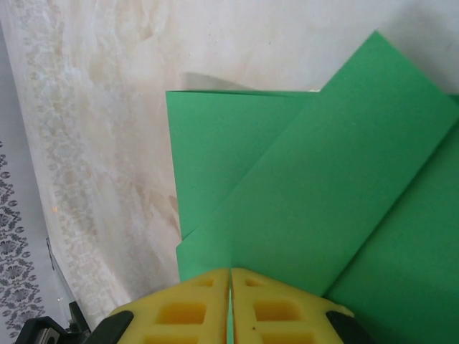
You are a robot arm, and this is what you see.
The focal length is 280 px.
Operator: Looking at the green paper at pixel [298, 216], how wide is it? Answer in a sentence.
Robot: The span of the green paper at pixel [298, 216] from edge to edge is 30mm.
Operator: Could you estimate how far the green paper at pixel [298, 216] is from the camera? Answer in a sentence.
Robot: The estimated depth of the green paper at pixel [298, 216] from the camera is 70mm.
